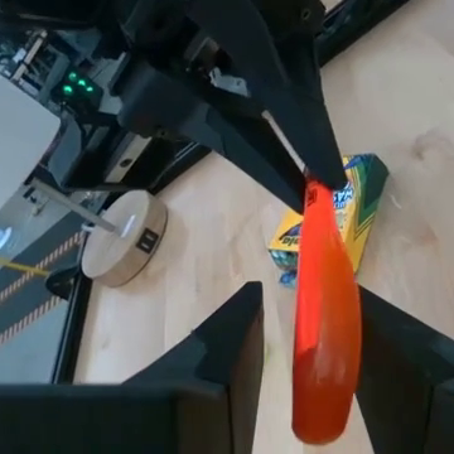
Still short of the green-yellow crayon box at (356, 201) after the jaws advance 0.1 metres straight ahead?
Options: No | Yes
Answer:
Yes
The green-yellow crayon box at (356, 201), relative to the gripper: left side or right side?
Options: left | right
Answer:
right
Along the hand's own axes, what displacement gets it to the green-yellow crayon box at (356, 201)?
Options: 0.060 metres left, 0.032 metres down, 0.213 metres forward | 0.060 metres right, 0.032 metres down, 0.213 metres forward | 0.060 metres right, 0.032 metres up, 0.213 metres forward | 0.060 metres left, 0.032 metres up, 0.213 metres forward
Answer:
0.060 metres right, 0.032 metres down, 0.213 metres forward
